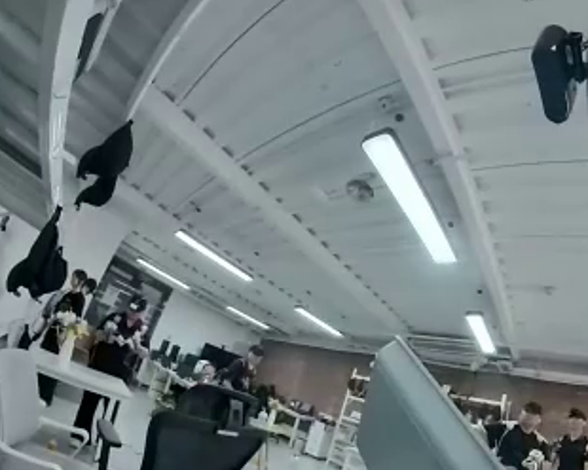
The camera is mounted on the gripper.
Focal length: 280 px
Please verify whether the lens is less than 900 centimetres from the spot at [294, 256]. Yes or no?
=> Yes.
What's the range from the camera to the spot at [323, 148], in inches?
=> Around 93.4 inches.
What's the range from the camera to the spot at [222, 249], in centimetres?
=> Maybe 484.8 centimetres.
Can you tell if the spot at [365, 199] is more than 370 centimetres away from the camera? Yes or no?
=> No.
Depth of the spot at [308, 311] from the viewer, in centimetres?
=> Roughly 472.8 centimetres.
